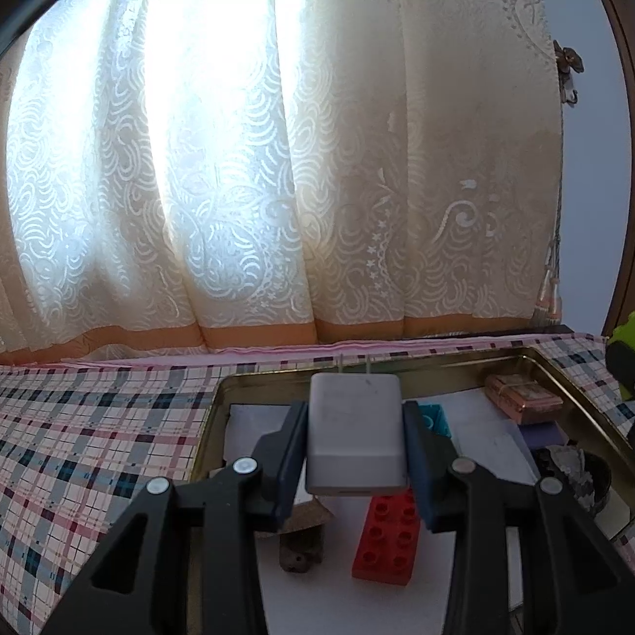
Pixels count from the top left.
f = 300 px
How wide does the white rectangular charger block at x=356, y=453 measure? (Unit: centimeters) 3 cm.
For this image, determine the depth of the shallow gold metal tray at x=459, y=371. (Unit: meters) 0.26 m.
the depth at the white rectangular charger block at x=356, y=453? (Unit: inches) 4 in.
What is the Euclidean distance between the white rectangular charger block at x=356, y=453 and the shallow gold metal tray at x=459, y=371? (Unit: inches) 7 in.
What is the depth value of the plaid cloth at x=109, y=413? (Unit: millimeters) 229 mm.
